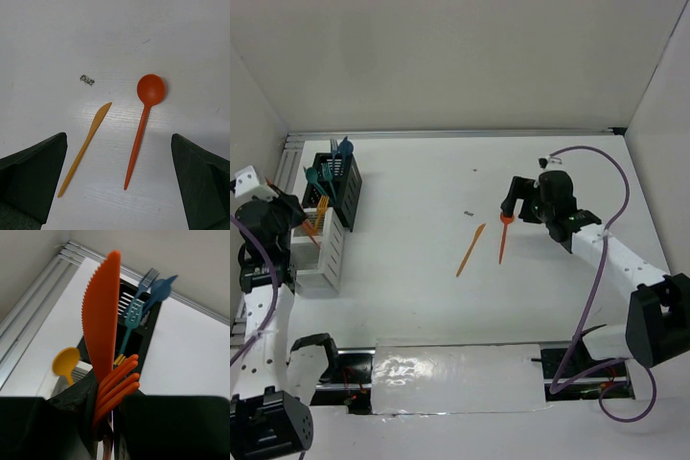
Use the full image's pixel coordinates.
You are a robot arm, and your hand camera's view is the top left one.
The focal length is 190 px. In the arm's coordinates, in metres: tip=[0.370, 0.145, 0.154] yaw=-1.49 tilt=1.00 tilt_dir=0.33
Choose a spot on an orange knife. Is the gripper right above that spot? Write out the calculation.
Orange knife: at (85, 148)
Spot straight below the gripper: (155, 134)
Offset right in the picture ≈ -0.117 m
Offset up in the picture ≈ -0.025 m
Picture right, in the arm's axes = (cos(yaw), sin(yaw)) = (cos(-1.49), sin(-1.49)) = (0.081, -0.997)
Picture up, in the arm's axes = (-sin(yaw), cos(yaw)) = (0.997, 0.081)
Move = offset right × picture right + offset up × picture up = -0.117 × (0.081, -0.997) + (-0.025) × (0.997, 0.081) = (-0.034, 0.115) m
Target = tip + move = (0.370, 0.145) + (-0.034, 0.115) = (0.336, 0.260) m
Distance to move = √((-0.034)² + 0.115²) = 0.120 m
Lined up (within 0.02 m)? 0.120 ≥ 0.02, so no
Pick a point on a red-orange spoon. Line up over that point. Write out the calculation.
Red-orange spoon: at (151, 90)
Spot straight below the gripper: (155, 134)
Offset right in the picture ≈ -0.003 m
Offset up in the picture ≈ 0.062 m
Picture right, in the arm's axes = (cos(yaw), sin(yaw)) = (cos(-1.49), sin(-1.49)) = (0.081, -0.997)
Picture up, in the arm's axes = (-sin(yaw), cos(yaw)) = (0.997, 0.081)
Move = offset right × picture right + offset up × picture up = -0.003 × (0.081, -0.997) + 0.062 × (0.997, 0.081) = (0.062, 0.008) m
Target = tip + move = (0.370, 0.145) + (0.062, 0.008) = (0.432, 0.153) m
Distance to move = √(0.062² + 0.008²) = 0.063 m
Already lined up (within 0.02 m)? 0.063 ≥ 0.02, so no
